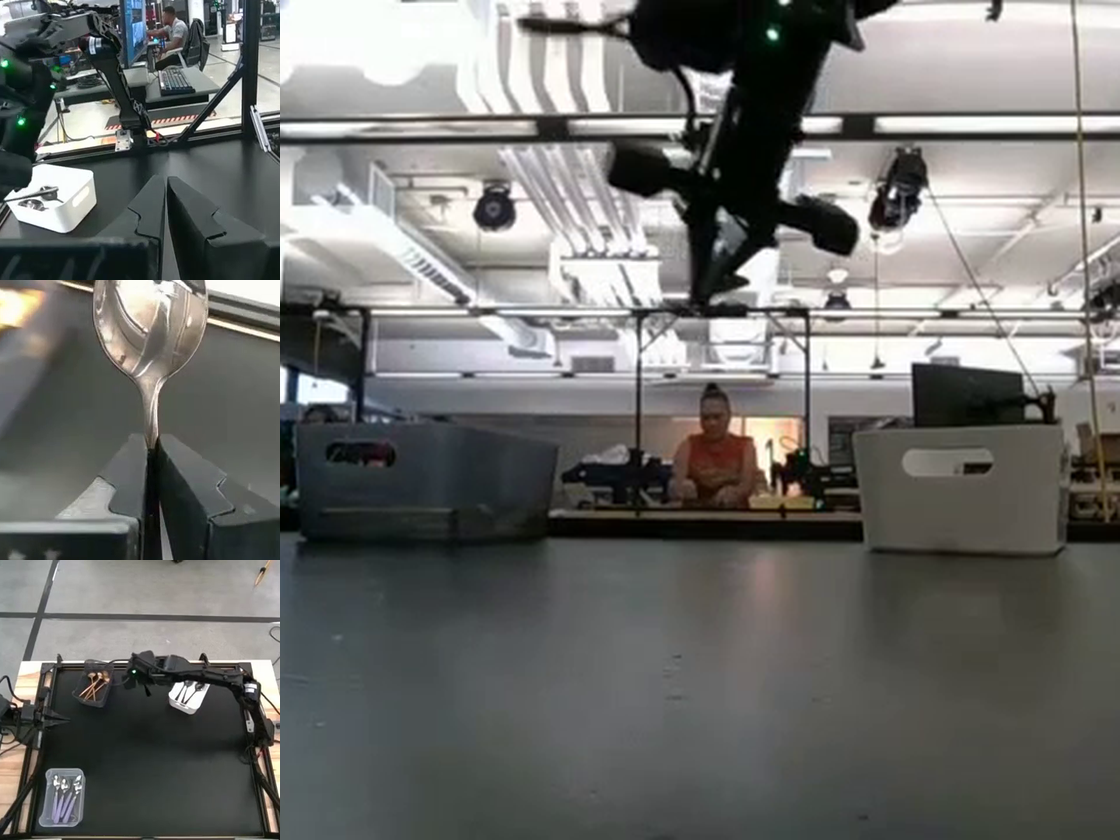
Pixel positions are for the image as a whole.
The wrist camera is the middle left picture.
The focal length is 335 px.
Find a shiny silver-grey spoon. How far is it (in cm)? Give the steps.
Location: (150, 295)
Edges: (96, 330), (204, 330)
Apparent size = 204 - 96 = 108 px
Actual size ≈ 3.5 cm
Depth = focal length · actual size / apparent size = 335 · 3.5 / 108 = 10.9 cm
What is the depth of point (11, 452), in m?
0.31
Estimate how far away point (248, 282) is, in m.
0.33
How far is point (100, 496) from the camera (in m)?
0.07
